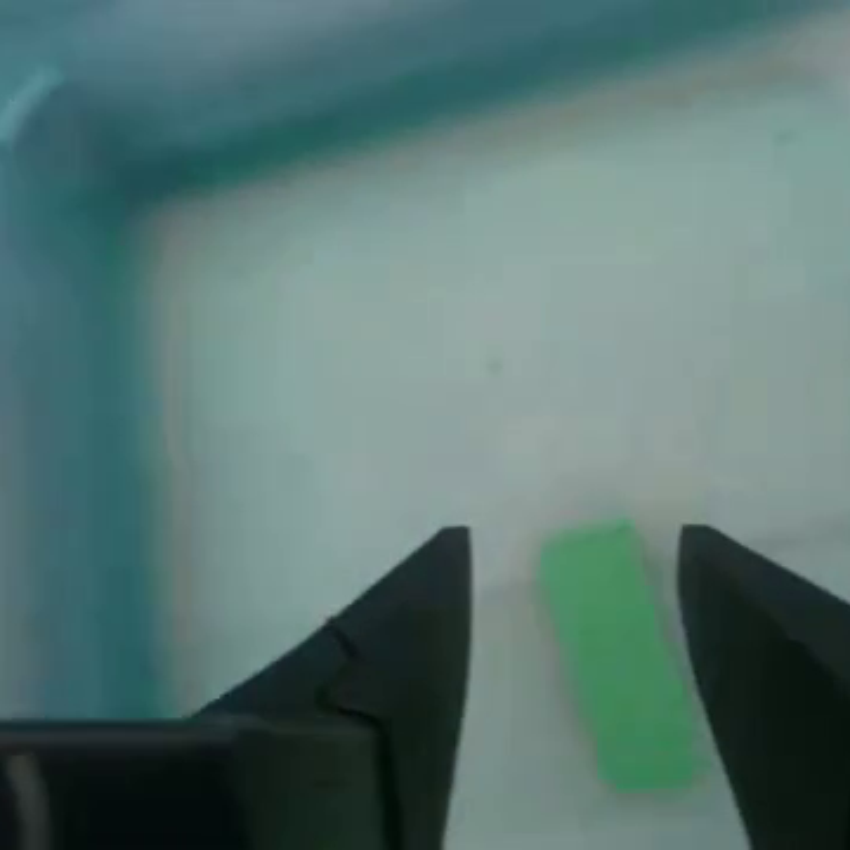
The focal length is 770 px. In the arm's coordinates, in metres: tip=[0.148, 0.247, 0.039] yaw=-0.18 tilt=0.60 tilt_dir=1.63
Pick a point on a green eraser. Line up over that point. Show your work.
Green eraser: pixel (615, 655)
Spot straight below the gripper: (597, 581)
Offset right in the image ≈ 0.003 m
Offset up in the image ≈ -0.015 m
Image right, in the arm's axes = (cos(yaw), sin(yaw)) = (cos(-0.18), sin(-0.18)) = (0.984, -0.179)
Image up, in the arm's axes = (-sin(yaw), cos(yaw)) = (0.179, 0.984)
Move = offset right · image right + offset up · image up = 0.003 · (0.984, -0.179) + (-0.015) · (0.179, 0.984) = (0.000, -0.015) m
New position = tip + move = (0.148, 0.247) + (0.000, -0.015) = (0.148, 0.232) m
Distance to move = √(0.000² + (-0.015)²) = 0.015 m
Lined up before the move (within 0.02 m)? 0.015 < 0.02, so yes
